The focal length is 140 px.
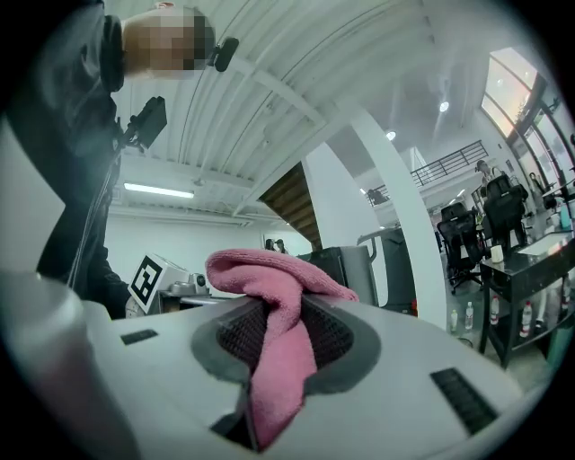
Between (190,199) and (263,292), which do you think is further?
(190,199)

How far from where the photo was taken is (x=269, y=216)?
4020 millimetres

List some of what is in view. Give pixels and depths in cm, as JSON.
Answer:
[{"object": "pink cloth", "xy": [269, 278], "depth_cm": 9.3}]

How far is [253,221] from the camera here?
12.868ft

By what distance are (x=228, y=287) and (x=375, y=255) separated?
1.674 meters

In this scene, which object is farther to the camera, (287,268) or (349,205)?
(349,205)

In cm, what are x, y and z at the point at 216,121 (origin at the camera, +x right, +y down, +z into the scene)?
(-88.1, -135.7, 137.2)

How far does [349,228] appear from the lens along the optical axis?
7.013ft

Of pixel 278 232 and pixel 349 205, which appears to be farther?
pixel 278 232

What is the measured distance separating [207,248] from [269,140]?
2953 millimetres

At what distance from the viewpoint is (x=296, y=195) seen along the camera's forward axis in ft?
9.511

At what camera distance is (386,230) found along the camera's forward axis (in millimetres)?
1289

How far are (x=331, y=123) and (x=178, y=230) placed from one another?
379.7cm

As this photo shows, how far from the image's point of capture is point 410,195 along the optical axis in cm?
78.4

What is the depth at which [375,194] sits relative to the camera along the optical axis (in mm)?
6295

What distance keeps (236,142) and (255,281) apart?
2232 millimetres

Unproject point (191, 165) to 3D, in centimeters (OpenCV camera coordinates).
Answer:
(-160.7, -105.4, 193.8)

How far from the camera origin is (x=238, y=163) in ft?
7.135
